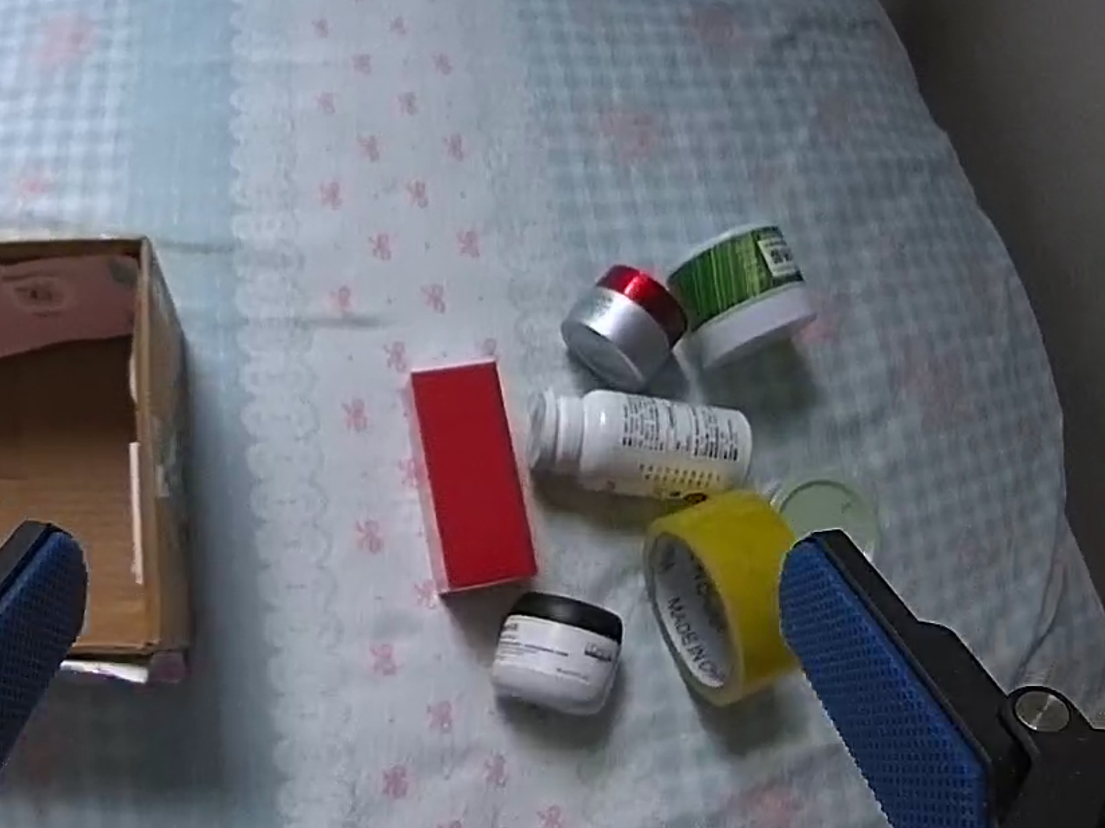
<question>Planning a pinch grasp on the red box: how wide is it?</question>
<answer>Around 1.7 inches.</answer>
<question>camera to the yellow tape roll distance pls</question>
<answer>Around 12.5 inches.</answer>
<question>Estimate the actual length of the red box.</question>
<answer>Around 4.0 inches.</answer>
